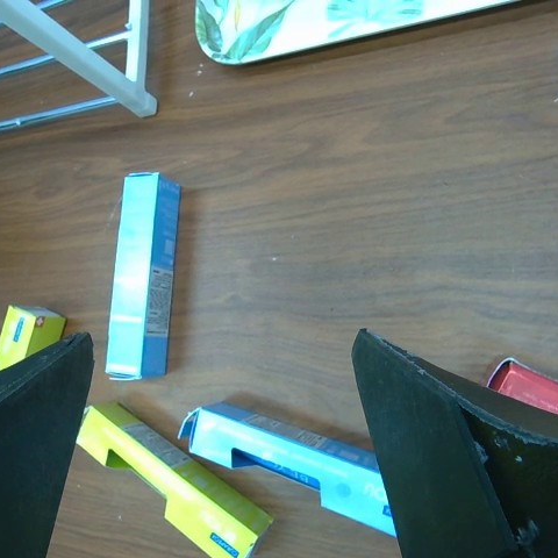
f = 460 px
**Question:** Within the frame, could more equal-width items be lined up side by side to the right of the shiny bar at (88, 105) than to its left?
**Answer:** yes

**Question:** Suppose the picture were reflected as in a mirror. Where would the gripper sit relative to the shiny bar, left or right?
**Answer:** left

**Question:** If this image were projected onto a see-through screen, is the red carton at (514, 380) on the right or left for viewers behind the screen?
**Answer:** left

